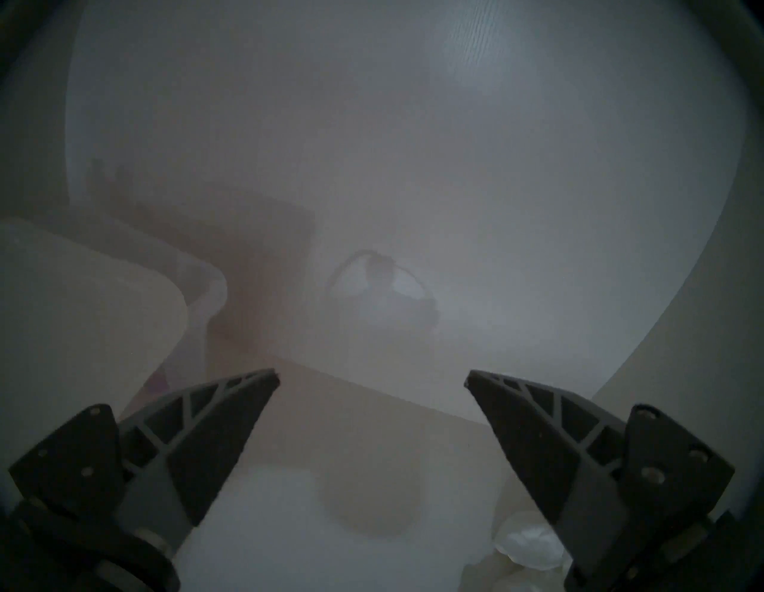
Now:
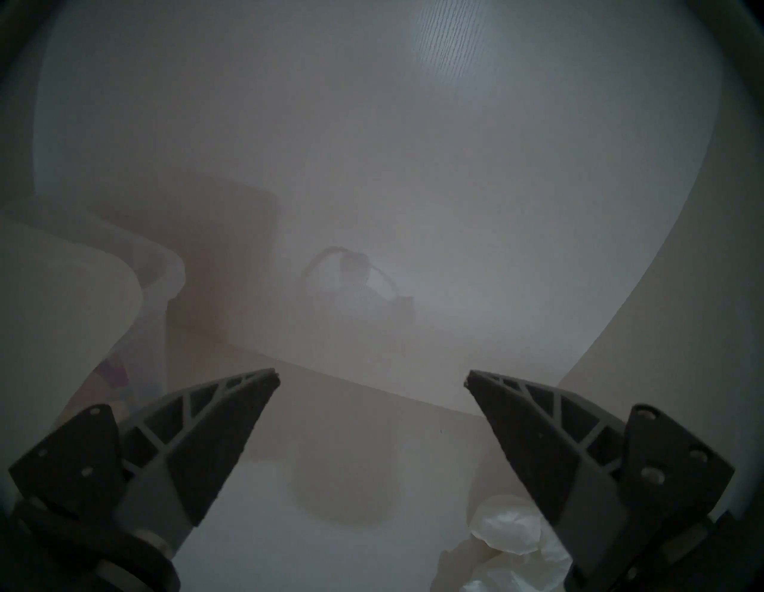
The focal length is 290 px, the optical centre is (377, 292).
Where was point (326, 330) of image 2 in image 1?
[356, 341]
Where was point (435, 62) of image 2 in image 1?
[470, 78]
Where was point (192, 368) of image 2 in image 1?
[225, 375]
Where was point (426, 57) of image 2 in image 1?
[462, 73]
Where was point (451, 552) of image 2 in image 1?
[475, 566]
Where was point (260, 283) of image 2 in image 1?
[294, 293]
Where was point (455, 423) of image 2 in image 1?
[483, 437]
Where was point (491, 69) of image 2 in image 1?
[527, 85]
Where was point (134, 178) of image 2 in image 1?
[171, 190]
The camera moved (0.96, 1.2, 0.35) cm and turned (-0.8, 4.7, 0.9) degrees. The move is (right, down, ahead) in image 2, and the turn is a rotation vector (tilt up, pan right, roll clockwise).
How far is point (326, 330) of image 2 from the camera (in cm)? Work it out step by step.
In image 1: (356, 341)
Lens distortion: small
With the camera's turn undone = (356, 341) rotated by (0.8, -4.7, -0.9) degrees = (333, 338)
Disparity in y = 338 - 330 = 8 px, too small to triangulate
Depth ≈ 43.6 cm
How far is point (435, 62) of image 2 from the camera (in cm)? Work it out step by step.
In image 1: (470, 78)
Lens distortion: too large to triangulate
Depth ≈ 25.6 cm
